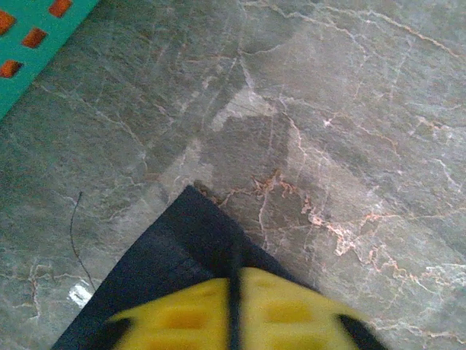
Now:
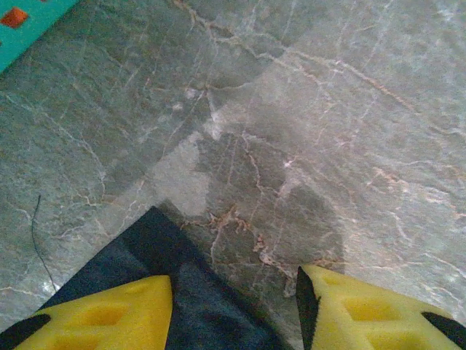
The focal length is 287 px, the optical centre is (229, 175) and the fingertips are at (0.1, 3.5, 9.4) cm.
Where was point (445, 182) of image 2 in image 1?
out of view
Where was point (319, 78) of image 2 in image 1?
[352, 31]
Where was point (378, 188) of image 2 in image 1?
[422, 136]
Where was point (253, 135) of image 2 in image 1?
[290, 97]
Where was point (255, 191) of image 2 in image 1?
[298, 153]
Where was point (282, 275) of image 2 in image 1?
[333, 235]
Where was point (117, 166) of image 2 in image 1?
[157, 143]
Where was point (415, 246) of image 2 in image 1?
[464, 192]
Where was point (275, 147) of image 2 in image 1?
[314, 107]
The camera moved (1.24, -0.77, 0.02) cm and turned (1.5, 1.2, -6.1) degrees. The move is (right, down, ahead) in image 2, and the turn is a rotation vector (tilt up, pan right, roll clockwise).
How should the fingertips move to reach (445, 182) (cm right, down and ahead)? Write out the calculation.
In image 1: out of view, so can't triangulate
Depth by eye ~ 9.2 cm
Right of the camera = (x - centre x) * depth / focal length = (445 - 229) * 9.2 / 287 = 6.9 cm
Down from the camera = (y - centre y) * depth / focal length = (182 - 175) * 9.2 / 287 = 0.2 cm
From the fingertips = (right, down, depth) - fingertips = (6.9, 0.2, 9.2) - (0.1, 3.5, 9.4) = (6.8, -3.3, -0.2) cm
Would the fingertips close on that exact spot? no
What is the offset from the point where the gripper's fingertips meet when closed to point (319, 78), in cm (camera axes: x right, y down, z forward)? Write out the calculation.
In image 1: (352, 31)
Lens distortion: small
Corrected for the turn = (352, 31) rotated by (-1.5, -1.2, 6.1) degrees = (357, 55)
Shift in x = 357 - 319 = 38 px
Pixels from centre = 357 - 229 = 128 px
Depth = (focal length * move right - pixels from centre * move ahead) / shift = (287 * 1.24 - 128 * 0.02) / 38 = (355.88 - 2.56) / 38 = 353.32 / 38 = 9.3 cm
Right of the camera = (x - centre x) * depth / focal length = (319 - 229) * 9.3 / 287 = 2.9 cm
Down from the camera = (y - centre y) * depth / focal length = (78 - 175) * 9.3 / 287 = -3.1 cm
From the fingertips = (right, down, depth) - fingertips = (2.9, -3.1, 9.3) - (0.1, 3.5, 9.4) = (2.8, -6.6, -0.1) cm
Would the fingertips close on that exact spot? no
